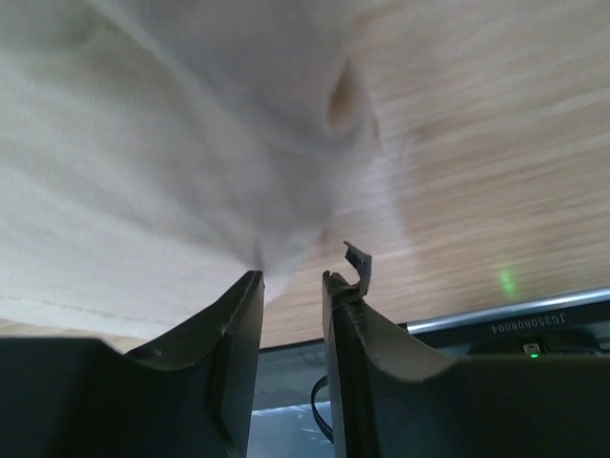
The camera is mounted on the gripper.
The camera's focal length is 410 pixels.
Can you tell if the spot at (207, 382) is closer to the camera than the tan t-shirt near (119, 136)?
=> yes
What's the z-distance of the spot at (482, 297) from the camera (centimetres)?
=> 19.2 cm
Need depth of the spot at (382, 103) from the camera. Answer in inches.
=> 4.0 in
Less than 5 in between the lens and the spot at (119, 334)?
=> no
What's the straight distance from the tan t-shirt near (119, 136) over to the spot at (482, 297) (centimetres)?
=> 16.7 cm
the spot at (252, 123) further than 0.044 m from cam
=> yes
